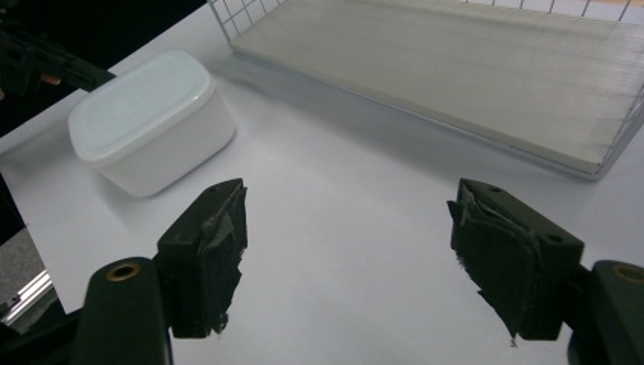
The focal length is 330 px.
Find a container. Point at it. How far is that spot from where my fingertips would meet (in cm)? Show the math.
Where the fingertips would meet: at (347, 207), depth ≈ 11.2 cm
Container: at (145, 114), depth ≈ 27.1 cm
Forward = object depth − fingertip depth = 27.1 − 11.2 = 15.9 cm
Right of the fingertips ≈ -15.4 cm
Down from the fingertips ≈ -6.5 cm
Total distance = √(forward² + right² + down²) = √(15.9² + (-15.4)² + (-6.5)²) = 23.1 cm
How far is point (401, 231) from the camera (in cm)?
22.6
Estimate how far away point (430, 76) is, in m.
0.289
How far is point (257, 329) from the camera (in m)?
0.210
